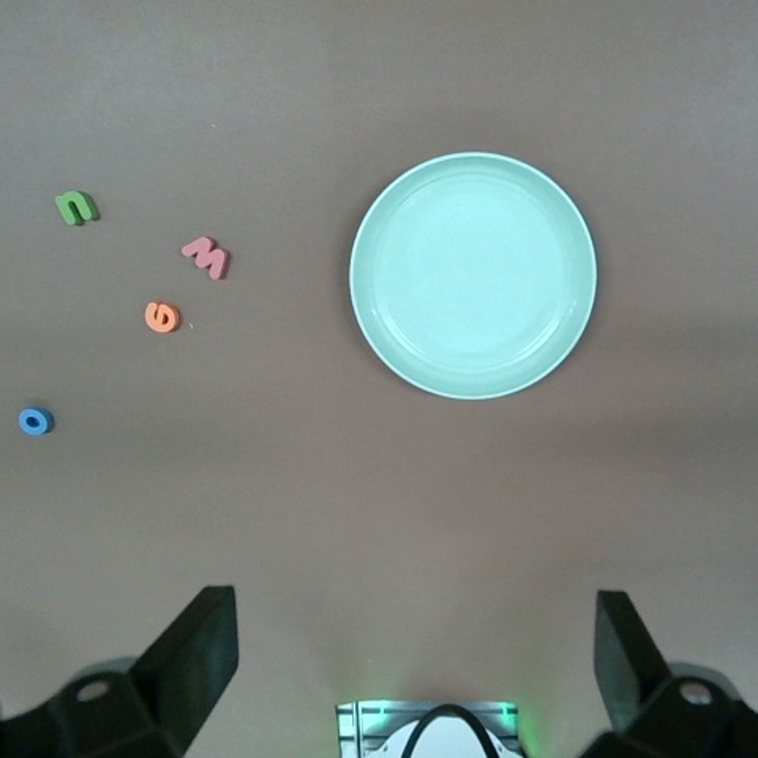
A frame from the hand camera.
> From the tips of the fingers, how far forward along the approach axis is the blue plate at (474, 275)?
36.1 centimetres.
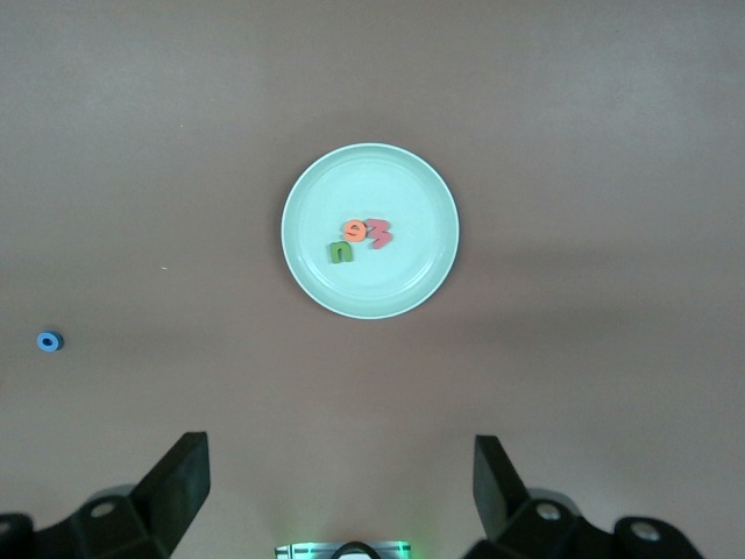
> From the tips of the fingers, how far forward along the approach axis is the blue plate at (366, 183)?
36.0 centimetres.
